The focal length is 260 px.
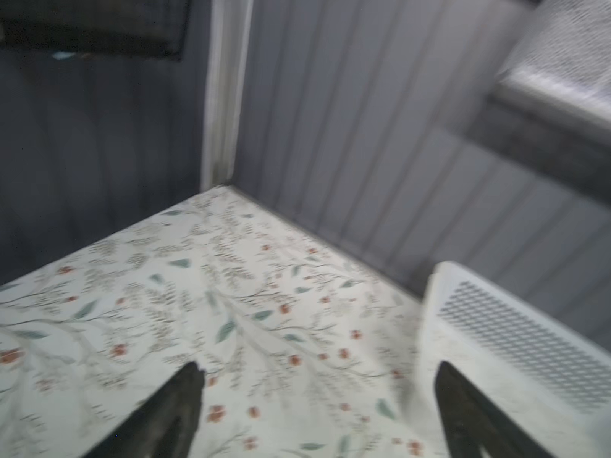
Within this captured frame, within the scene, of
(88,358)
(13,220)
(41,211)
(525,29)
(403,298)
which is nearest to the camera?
(88,358)

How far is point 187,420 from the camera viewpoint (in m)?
0.086

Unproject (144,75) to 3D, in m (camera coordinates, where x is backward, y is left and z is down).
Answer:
(-0.385, 0.234, -0.210)

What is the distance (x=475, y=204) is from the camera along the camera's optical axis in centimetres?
41.6

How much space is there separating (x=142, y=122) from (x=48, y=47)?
0.877 ft

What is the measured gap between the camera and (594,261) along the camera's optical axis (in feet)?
1.221

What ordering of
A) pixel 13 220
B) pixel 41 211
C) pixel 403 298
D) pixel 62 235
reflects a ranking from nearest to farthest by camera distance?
pixel 13 220
pixel 41 211
pixel 62 235
pixel 403 298

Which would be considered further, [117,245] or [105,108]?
[117,245]

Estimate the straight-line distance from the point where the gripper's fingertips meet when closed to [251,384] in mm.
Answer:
251

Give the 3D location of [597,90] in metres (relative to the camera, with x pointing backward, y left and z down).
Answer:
(-0.226, -0.270, -0.121)

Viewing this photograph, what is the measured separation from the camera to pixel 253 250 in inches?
18.42

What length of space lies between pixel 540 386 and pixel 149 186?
732 millimetres

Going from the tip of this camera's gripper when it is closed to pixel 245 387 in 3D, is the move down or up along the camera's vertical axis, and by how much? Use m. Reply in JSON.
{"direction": "down", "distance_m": 0.121}

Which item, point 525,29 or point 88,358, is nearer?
point 88,358

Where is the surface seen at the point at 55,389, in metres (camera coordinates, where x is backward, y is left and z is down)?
(-0.257, 0.240, 0.144)

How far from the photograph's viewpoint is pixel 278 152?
53.9 centimetres

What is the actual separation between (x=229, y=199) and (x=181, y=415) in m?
0.503

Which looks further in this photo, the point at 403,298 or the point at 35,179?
the point at 403,298

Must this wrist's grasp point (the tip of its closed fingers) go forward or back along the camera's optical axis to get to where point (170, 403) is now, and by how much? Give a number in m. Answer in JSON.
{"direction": "back", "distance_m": 0.019}

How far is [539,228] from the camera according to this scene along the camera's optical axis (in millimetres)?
388

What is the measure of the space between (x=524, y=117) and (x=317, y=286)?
38.5 cm

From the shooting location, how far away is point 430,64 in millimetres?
366

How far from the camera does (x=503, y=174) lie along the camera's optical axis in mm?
382

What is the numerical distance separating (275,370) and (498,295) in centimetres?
36.3

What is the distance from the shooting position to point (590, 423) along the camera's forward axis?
0.361 metres

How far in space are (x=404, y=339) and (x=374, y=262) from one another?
170 mm

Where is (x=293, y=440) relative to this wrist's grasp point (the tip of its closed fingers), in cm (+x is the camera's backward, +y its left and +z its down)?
(-18.0, 1.6, 16.2)
